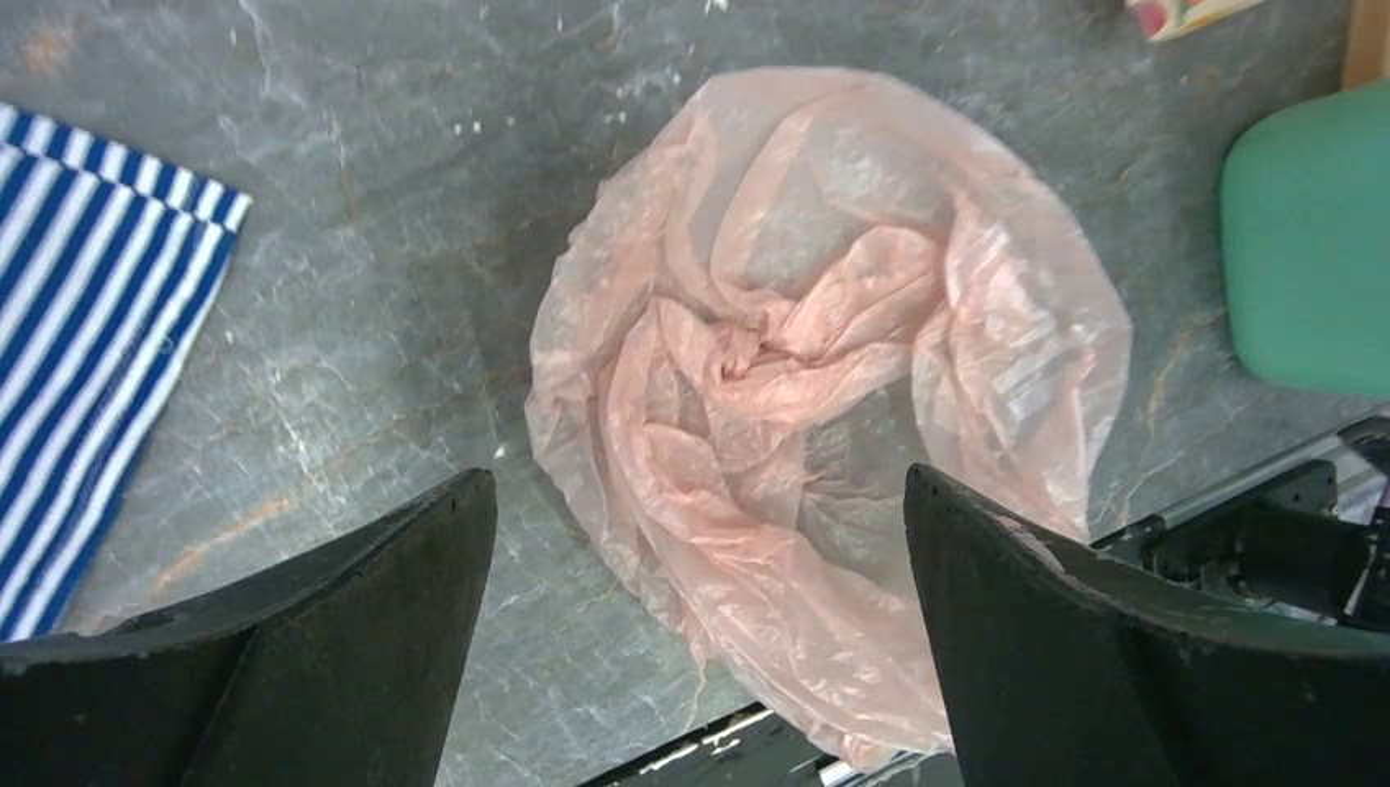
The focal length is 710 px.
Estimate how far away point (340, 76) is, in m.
0.26
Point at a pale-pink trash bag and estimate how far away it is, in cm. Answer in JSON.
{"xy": [831, 312], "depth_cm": 32.0}
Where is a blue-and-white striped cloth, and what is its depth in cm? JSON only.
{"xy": [118, 225], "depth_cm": 23.7}
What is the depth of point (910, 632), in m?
0.30
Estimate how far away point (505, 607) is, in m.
0.30
